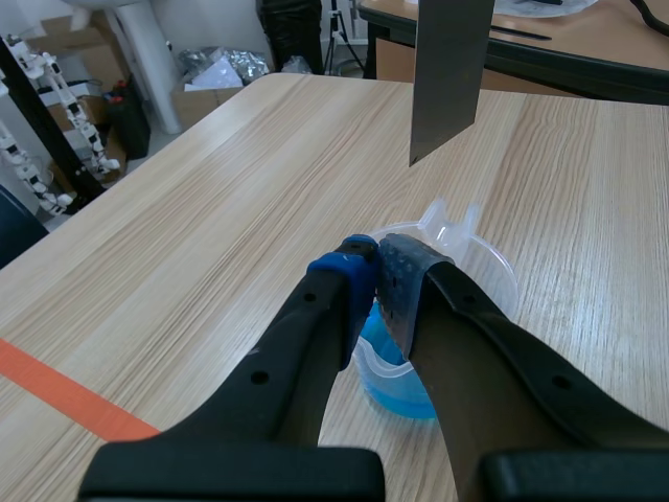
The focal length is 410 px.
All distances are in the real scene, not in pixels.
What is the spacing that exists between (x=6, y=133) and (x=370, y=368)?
1782 mm

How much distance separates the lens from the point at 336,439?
0.795 feet

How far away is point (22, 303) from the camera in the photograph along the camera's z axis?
350 mm

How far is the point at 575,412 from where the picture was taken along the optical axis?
0.061m

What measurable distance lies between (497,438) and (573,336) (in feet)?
0.782

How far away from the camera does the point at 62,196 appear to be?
5.215ft

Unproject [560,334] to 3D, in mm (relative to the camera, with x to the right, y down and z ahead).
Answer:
(151, 52, 277)

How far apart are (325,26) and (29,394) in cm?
235.8

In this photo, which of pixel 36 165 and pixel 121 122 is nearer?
pixel 36 165

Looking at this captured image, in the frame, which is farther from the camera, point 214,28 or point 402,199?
point 214,28

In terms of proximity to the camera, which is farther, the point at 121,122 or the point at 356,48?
the point at 356,48

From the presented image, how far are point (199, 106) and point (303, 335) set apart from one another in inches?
86.43

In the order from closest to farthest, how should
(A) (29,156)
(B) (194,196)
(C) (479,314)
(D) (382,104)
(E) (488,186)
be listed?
(C) (479,314) → (E) (488,186) → (B) (194,196) → (D) (382,104) → (A) (29,156)

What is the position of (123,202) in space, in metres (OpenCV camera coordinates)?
(-0.233, -0.061, 0.445)

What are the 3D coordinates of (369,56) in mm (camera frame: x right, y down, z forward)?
(76, -489, 995)

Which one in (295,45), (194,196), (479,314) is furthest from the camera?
(295,45)

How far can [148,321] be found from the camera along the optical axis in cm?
32.1

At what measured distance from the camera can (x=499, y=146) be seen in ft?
1.456

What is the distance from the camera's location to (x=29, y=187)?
153.8cm

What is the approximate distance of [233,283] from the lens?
34.1cm

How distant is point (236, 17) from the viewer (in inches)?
84.92

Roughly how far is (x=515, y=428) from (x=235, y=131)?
1.739 ft

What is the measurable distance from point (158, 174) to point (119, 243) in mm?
119
